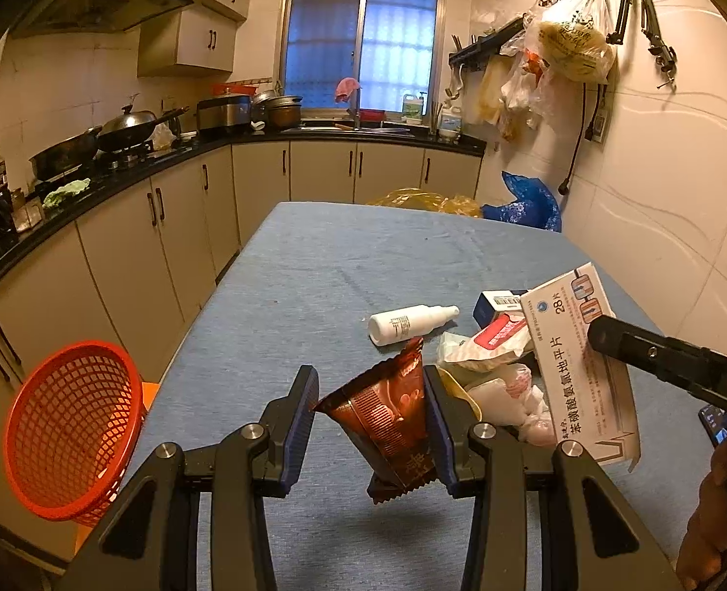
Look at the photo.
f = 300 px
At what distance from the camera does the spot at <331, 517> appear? 148 mm
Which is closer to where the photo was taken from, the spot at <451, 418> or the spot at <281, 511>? the spot at <451, 418>
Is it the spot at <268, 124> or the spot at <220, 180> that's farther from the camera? the spot at <268, 124>
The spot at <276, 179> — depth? 1578 mm
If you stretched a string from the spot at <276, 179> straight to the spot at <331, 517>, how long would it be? 1709 mm
